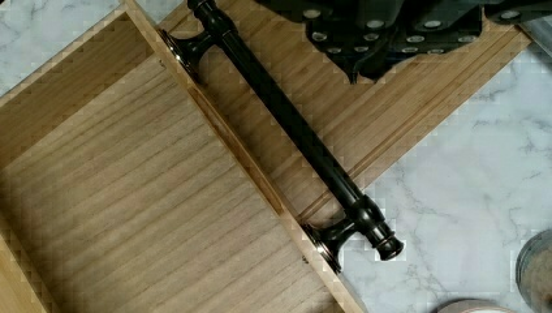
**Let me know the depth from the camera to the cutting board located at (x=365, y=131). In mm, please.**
About 432mm from the camera.

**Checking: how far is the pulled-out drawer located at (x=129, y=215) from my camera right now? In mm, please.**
Depth: 439mm.

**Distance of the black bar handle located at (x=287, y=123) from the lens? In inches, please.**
Depth: 14.9in.

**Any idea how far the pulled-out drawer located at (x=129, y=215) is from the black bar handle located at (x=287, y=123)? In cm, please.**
My estimate is 20.6cm.

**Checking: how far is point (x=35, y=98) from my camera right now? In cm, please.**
38.6cm or so.

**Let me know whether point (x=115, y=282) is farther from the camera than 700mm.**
No.

